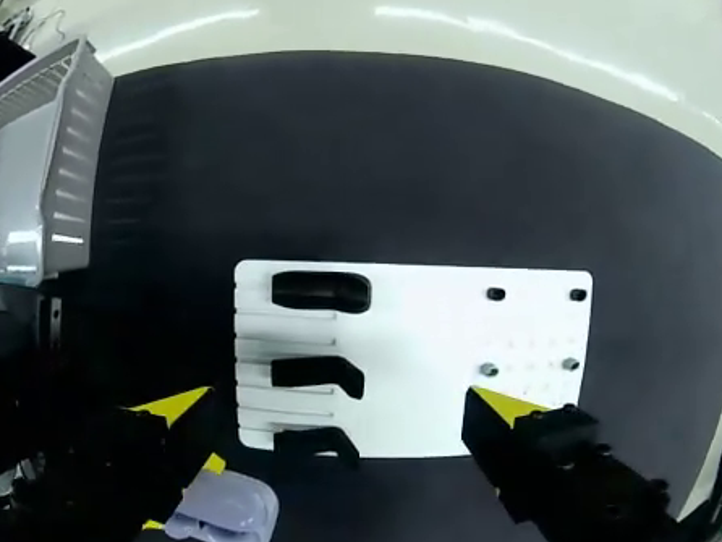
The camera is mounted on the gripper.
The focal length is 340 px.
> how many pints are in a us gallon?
8 pints
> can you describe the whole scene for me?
a white board with black handle-like pieces on its left side and a few small dark and metallic bits on its right lies on a dark surface. two black gripper parts with yellow tips reach in from the bottom, near a pale purple plastic object. a grey slatted plastic box sits at the upper left, and a pale area curves along the top.
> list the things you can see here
white board, black handle-like pieces, small metallic bits, grey plastic box, pale purple object, yellow-tipped grippers
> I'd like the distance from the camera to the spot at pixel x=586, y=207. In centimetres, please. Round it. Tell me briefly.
Around 26 cm.
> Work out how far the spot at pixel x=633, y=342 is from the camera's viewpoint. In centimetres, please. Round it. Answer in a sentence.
I'd estimate 26 cm.
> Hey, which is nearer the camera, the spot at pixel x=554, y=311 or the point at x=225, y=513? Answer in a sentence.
The point at x=225, y=513 is closer.
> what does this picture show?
it shows yellow-tipped black grippers in front of a white board with black handle-like pieces on a dark surface.
